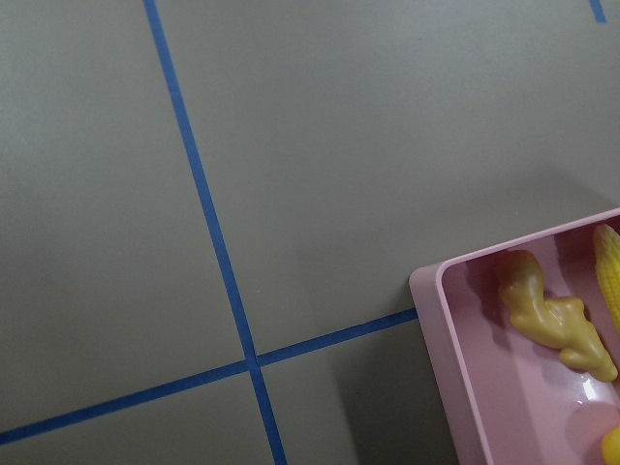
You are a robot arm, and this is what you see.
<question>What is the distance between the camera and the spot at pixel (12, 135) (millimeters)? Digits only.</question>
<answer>379</answer>
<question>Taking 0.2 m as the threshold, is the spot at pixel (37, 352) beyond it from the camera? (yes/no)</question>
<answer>Yes.</answer>
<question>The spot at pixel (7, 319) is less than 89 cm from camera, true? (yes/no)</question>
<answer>Yes.</answer>
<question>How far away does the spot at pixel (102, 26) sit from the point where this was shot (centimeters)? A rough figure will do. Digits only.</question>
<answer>39</answer>
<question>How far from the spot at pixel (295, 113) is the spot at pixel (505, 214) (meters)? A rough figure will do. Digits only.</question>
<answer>0.21</answer>
